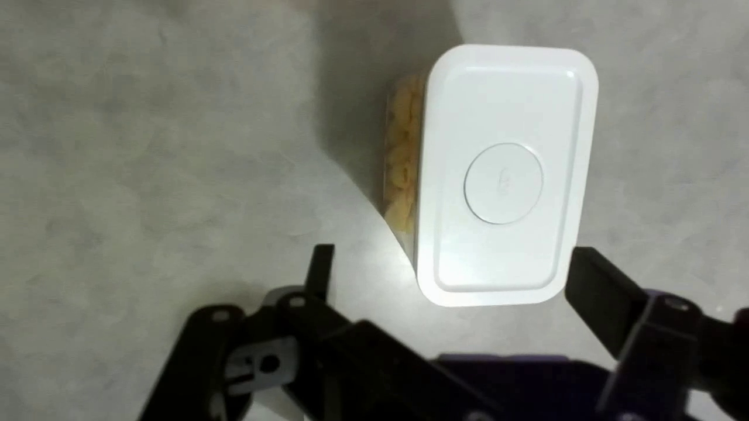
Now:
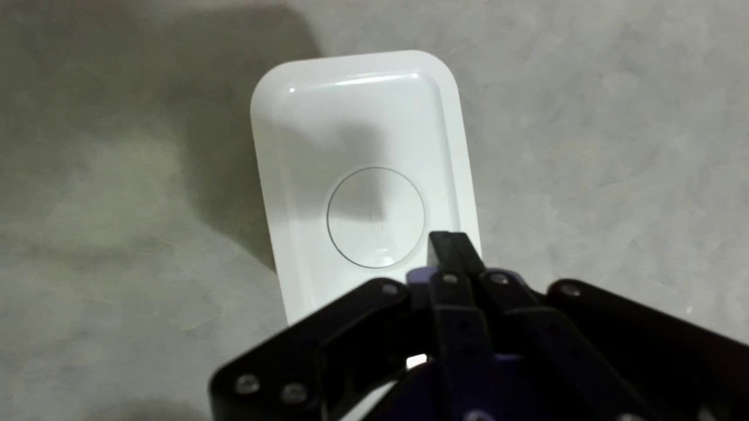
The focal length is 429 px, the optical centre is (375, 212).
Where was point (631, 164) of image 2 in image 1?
[709, 169]
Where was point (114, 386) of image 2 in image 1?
[229, 268]
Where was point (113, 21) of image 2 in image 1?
out of view
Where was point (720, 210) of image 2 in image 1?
out of view
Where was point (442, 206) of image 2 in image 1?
[557, 186]
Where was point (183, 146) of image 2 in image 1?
[317, 79]
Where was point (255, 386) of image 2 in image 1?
on the gripper
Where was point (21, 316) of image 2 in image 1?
[167, 197]
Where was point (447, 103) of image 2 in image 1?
[588, 100]
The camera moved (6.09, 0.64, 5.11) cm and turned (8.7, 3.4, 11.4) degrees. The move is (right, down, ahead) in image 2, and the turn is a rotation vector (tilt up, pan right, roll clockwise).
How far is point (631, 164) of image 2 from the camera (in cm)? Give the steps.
Match in image 1: (709, 169)
Lens distortion: small
Without the rotation = (709, 169) rotated by (-8.7, -3.4, -11.4) degrees = (658, 175)
Disparity in x = 658 - 631 = 27 px
Pixels from centre = 658 - 375 = 283 px
Depth = (focal length × move right - pixels from centre × move ahead) / disparity = (429 × 6.09 - 283 × 5.11) / 27 = (2612.61 - 1446.13) / 27 = 1166.48 / 27 = 43.2 cm
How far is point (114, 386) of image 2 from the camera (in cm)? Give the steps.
Match in image 1: (229, 268)
Lens distortion: small
Without the rotation = (229, 268) rotated by (-8.7, -3.4, -11.4) degrees = (216, 370)
Disparity in x = 216 - 114 = 102 px
Pixels from centre = 216 - 375 = -159 px
Depth = (focal length × move right - pixels from centre × move ahead) / disparity = (429 × 6.09 - (-159) × 5.11) / 102 = (2612.61 - (-812.49)) / 102 = 3425.1 / 102 = 33.6 cm
